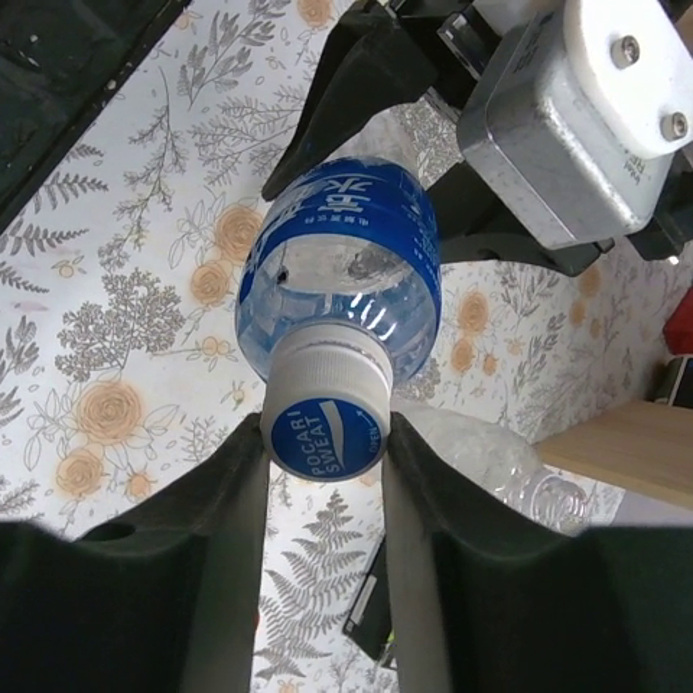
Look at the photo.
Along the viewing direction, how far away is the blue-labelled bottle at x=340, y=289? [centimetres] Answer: 15.1 cm
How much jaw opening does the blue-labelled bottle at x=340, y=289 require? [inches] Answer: 2.4 in
